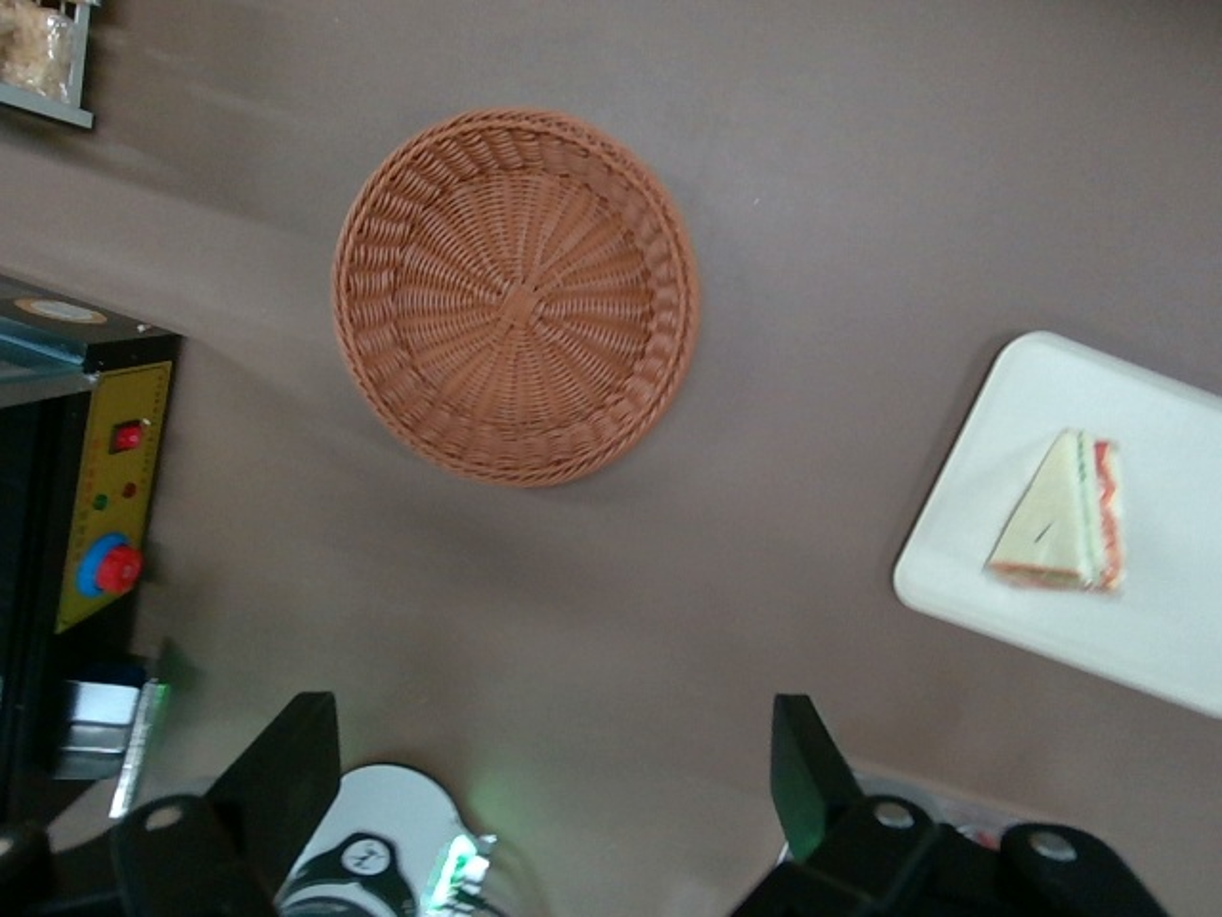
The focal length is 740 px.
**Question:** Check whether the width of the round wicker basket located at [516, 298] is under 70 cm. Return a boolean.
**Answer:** true

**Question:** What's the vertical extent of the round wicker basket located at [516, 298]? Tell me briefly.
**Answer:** The round wicker basket located at [516, 298] stands 5.7 cm high.

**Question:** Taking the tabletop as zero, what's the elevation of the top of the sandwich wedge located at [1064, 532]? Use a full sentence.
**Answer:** The top of the sandwich wedge located at [1064, 532] is 10.5 cm above the tabletop.

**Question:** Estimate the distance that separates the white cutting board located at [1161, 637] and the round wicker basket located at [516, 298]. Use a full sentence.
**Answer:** The white cutting board located at [1161, 637] and the round wicker basket located at [516, 298] are 66.8 cm apart.

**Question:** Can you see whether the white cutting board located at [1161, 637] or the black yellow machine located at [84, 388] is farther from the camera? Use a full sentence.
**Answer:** In this photo, of the white cutting board located at [1161, 637] and the black yellow machine located at [84, 388], the more distant one is the white cutting board.

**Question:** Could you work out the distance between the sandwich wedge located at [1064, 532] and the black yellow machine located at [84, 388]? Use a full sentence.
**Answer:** The estimated distance from the black yellow machine located at [84, 388] to the sandwich wedge located at [1064, 532] is 76.8 cm.

